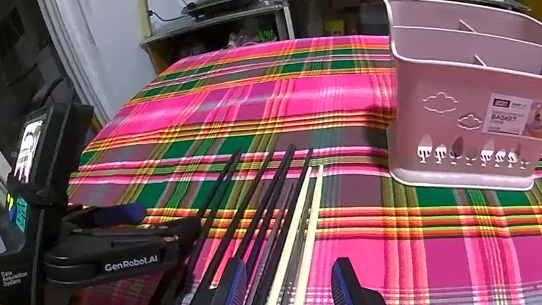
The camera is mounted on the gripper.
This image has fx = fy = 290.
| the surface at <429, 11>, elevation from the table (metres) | 0.12 |
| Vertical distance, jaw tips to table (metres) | 0.06 |
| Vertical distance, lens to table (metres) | 0.18 |
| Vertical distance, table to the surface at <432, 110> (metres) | 0.07 |
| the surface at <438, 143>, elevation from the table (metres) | 0.04 |
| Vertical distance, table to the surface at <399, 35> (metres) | 0.11 |
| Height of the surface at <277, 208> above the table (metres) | 0.00 |
